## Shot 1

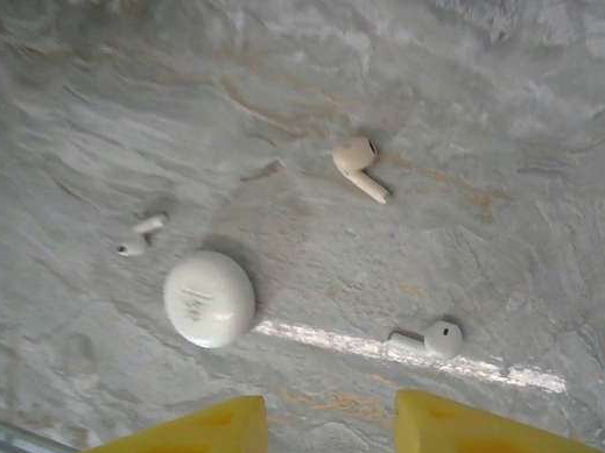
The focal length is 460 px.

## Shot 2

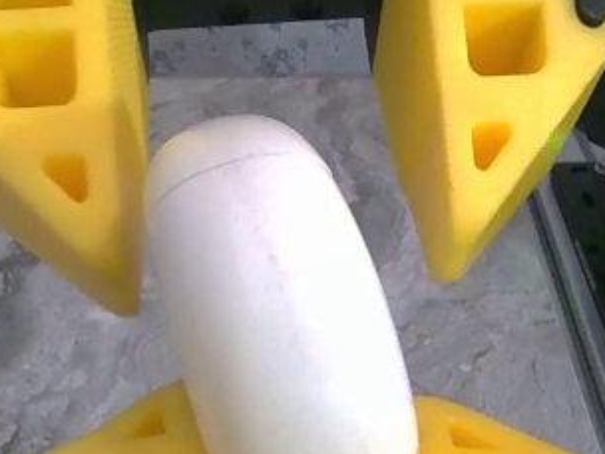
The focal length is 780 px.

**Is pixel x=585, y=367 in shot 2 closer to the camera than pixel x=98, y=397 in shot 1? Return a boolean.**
False

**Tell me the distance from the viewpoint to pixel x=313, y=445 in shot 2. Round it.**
0.07 meters

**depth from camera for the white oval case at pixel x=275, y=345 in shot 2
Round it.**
0.07 meters

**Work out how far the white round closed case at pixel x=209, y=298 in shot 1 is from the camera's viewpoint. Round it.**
0.22 meters

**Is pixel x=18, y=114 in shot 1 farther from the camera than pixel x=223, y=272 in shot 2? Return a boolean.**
True

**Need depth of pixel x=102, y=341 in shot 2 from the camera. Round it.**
0.42 meters

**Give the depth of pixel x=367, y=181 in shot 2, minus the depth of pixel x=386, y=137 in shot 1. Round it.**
0.33 meters

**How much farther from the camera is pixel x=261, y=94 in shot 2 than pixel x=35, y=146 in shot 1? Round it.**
0.33 meters

